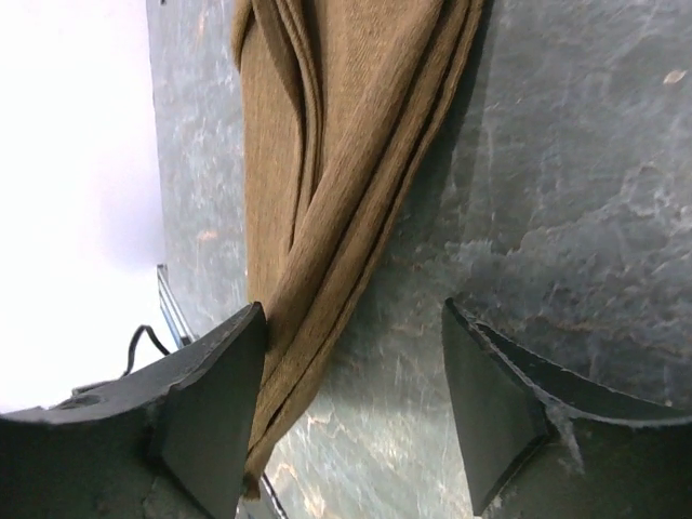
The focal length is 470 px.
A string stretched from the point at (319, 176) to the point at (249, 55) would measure 8.0 centimeters.
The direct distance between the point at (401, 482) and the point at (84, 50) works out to 65.6 centimeters.
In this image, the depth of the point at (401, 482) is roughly 19.4 centimeters.
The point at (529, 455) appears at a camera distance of 7.3 centimeters.
